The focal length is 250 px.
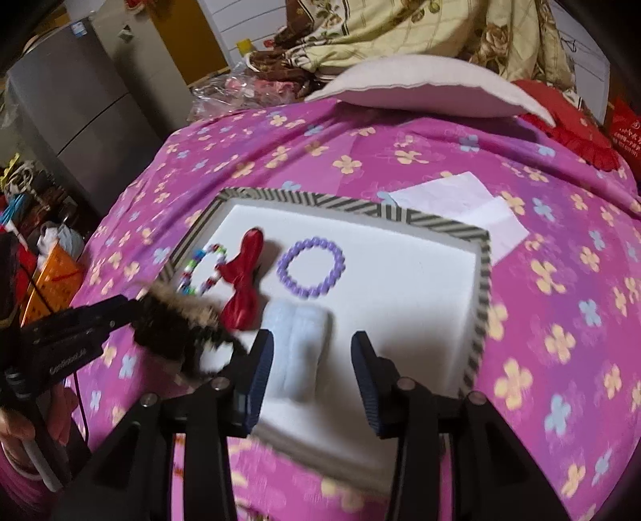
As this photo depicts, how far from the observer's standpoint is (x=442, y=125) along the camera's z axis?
29.5 cm

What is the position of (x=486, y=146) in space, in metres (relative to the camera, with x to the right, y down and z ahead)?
(0.276, -0.200, 0.269)

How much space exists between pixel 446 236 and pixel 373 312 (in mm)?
104

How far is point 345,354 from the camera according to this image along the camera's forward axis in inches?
7.74

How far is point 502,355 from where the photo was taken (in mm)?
153

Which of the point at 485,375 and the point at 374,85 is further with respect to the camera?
the point at 374,85

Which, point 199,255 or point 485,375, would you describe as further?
point 199,255

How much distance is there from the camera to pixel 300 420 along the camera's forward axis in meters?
0.176

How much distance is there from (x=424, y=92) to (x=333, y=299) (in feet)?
1.131

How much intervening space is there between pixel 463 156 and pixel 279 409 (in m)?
0.403

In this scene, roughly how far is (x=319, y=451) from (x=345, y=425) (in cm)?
3.1

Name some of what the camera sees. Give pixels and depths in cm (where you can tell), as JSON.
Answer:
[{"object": "orange basket", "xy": [52, 272]}, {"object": "white fluffy scrunchie", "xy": [298, 344], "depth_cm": 17.3}, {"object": "multicolour bead bracelet", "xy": [202, 270]}, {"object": "red bow", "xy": [242, 280], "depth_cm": 24.0}, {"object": "purple bead bracelet", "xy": [312, 268]}, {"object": "pillow", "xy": [420, 88], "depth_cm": 26.3}]

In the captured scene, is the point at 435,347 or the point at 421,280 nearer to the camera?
the point at 435,347

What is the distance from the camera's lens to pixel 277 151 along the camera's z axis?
1.340 ft

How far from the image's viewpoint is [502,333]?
0.533 feet

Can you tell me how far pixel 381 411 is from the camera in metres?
0.068

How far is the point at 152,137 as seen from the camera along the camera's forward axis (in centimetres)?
108.1

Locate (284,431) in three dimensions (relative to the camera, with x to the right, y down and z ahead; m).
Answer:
(-0.021, 0.131, 0.174)
